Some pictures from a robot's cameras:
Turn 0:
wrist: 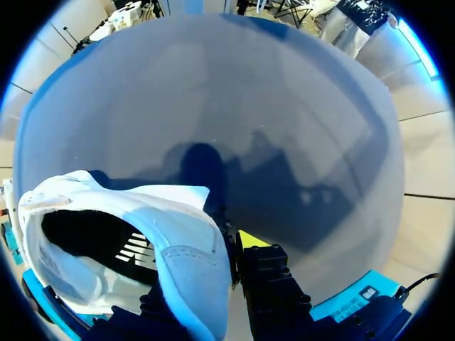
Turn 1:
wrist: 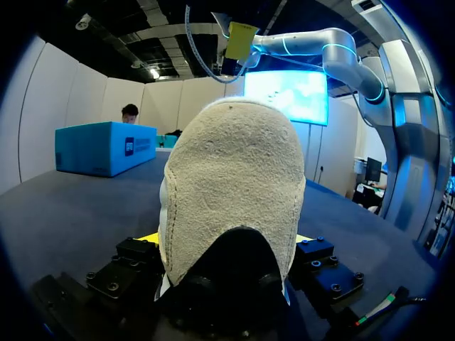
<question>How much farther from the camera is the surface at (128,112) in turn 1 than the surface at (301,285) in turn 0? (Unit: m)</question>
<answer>1.090</answer>
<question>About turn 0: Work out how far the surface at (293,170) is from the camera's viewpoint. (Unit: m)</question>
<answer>0.183</answer>
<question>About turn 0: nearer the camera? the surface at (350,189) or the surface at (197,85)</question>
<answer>surface at (197,85)</answer>
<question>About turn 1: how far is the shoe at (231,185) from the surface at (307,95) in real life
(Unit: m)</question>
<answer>1.776</answer>
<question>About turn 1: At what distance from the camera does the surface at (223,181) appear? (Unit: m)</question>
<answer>0.063</answer>
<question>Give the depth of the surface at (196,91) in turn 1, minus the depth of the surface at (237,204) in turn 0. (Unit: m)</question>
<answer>1.992</answer>
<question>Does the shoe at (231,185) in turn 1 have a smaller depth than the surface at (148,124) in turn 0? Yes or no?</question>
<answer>yes</answer>
